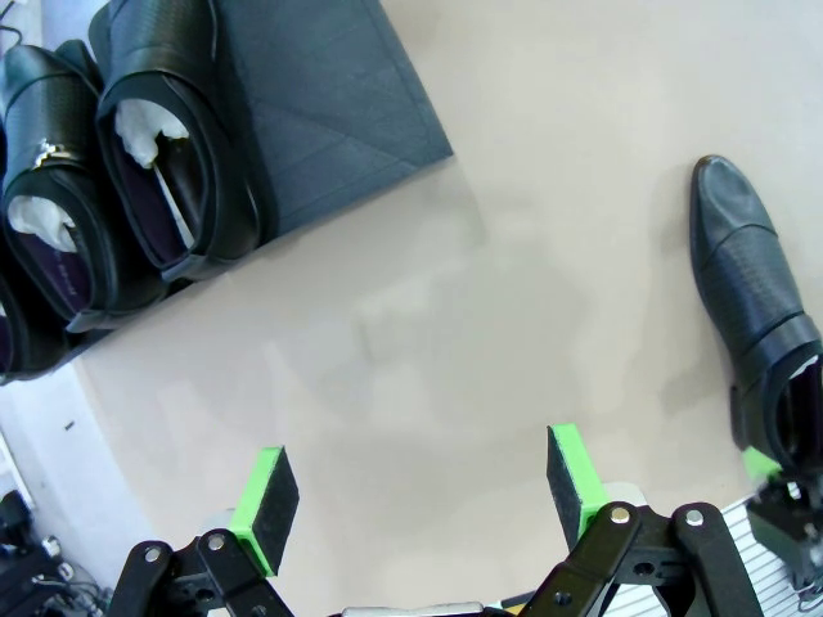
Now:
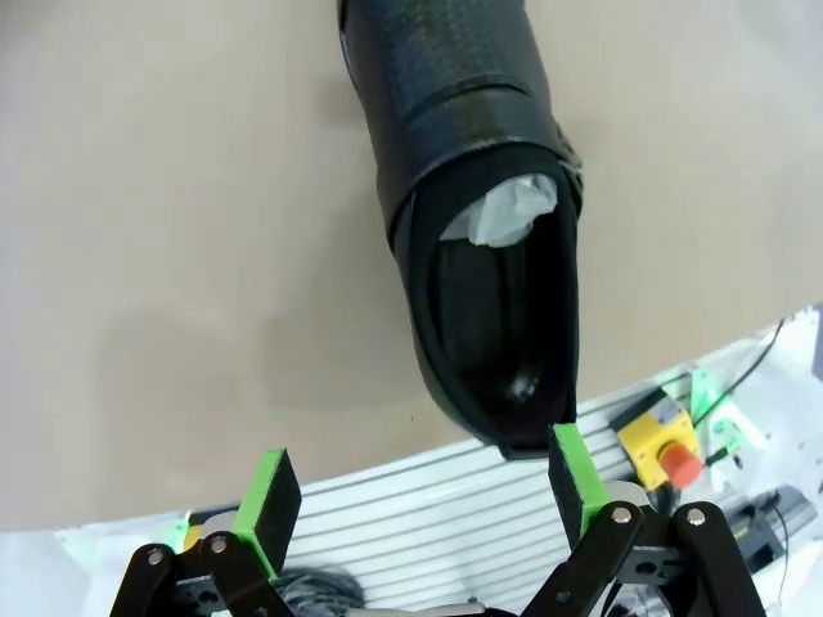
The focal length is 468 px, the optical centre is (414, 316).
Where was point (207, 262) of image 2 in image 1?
[620, 412]
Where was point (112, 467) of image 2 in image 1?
[517, 559]
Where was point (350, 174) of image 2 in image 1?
[698, 351]
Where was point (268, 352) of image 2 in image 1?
[650, 461]
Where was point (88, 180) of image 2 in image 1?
[538, 366]
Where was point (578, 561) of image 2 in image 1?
on the gripper
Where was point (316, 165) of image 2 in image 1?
[682, 348]
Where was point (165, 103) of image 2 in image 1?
[594, 317]
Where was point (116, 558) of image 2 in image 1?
out of view
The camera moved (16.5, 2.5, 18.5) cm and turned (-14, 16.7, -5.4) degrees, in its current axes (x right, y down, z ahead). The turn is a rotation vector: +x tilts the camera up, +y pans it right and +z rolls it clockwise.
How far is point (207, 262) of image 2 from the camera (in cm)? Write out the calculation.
Match in image 1: (620, 412)
Lens distortion: too large to triangulate
Depth ≈ 22.7 cm
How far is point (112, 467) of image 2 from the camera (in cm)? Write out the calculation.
Match in image 1: (517, 559)
Lens distortion: too large to triangulate
Depth ≈ 26.5 cm
